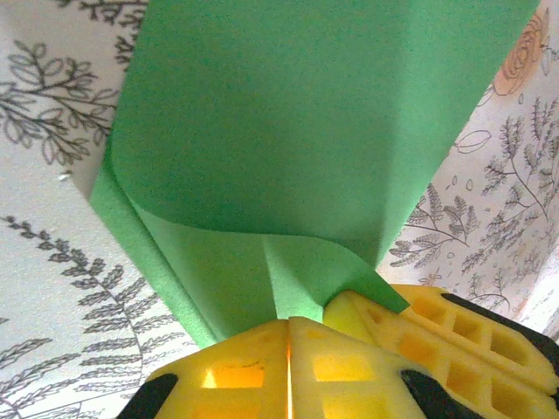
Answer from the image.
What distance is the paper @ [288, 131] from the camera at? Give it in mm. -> 79mm
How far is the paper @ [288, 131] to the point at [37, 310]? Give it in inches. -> 2.5in
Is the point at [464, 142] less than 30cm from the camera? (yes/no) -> Yes
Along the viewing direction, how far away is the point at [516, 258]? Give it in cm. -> 21.3cm
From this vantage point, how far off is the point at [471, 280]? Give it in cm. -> 18.6cm
